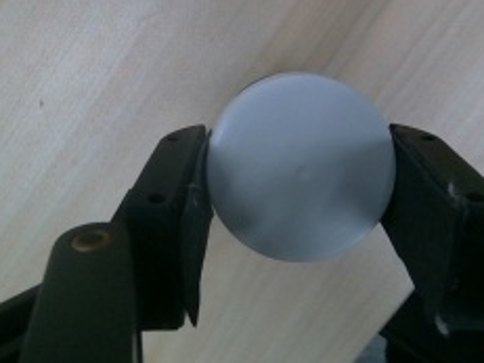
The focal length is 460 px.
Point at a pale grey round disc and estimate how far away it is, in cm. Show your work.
Position in the image: (300, 156)
Opposite edges: (300, 74), (300, 261)
Apparent size = 261 - 74 = 187 px
True size ≈ 3.9 cm
Depth = focal length * true size / apparent size = 460 * 3.9 / 187 = 9.6 cm
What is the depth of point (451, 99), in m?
0.175
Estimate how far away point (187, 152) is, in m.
0.092
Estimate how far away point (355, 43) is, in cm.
16.8
